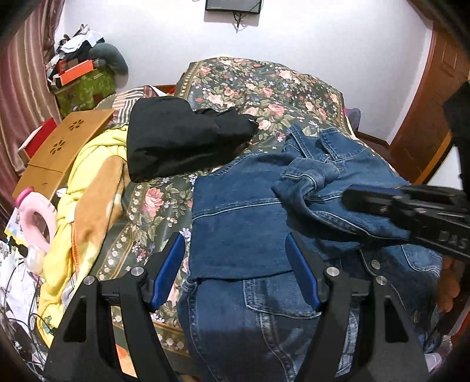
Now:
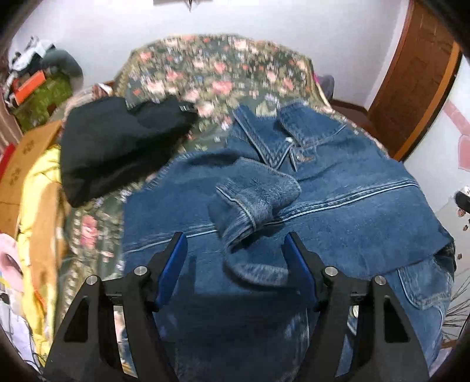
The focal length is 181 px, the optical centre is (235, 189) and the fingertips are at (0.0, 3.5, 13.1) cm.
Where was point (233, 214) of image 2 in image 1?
[301, 183]
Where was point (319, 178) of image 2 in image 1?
[346, 179]
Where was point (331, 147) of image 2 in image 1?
[355, 163]
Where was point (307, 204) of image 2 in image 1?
[339, 192]
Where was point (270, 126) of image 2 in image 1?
[313, 144]
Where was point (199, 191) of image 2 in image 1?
[264, 179]
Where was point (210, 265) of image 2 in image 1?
[278, 220]
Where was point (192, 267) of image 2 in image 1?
[263, 223]
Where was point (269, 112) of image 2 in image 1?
[311, 134]
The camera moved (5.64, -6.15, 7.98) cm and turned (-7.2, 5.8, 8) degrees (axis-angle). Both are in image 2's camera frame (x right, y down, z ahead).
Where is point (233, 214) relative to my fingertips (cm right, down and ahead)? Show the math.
Same point in image 1: (301, 183)
Lens distortion: small
Corrected for the turn = (301, 183) rotated by (7.2, -5.8, -8) degrees = (279, 153)
Parallax in y = 153 - 214 = -61 px
Pixels from centre = 153 - 189 = -36 px
Depth = (focal length · move down - pixels from centre · move ahead) / parallax = (181 · (-6.15) - (-36) · 7.98) / (-61) = (-1113.15 - (-287.28)) / (-61) = -825.87 / (-61) = 13.5 cm
Right of the camera = (x - centre x) · depth / focal length = (233 - 235) · 13.5 / 181 = -0.1 cm
Down from the camera = (y - centre y) · depth / focal length = (214 - 189) · 13.5 / 181 = 1.9 cm
Offset = (right, down, depth) - fingertips = (-0.1, 1.9, 13.5) - (0.0, 3.5, 13.1) = (-0.1, -1.6, 0.4) cm
If I closed now, would that point be between the fingertips? maybe
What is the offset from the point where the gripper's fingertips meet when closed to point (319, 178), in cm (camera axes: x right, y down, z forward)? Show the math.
Same point in image 1: (346, 179)
Lens distortion: too large to triangulate
Depth ≈ 20.4 cm
Right of the camera ≈ 10.3 cm
Down from the camera ≈ -1.3 cm
Offset = (right, down, depth) - fingertips = (10.3, -1.3, 20.4) - (0.0, 3.5, 13.1) = (10.3, -4.8, 7.3) cm
If I closed now, would that point be between the fingertips? no
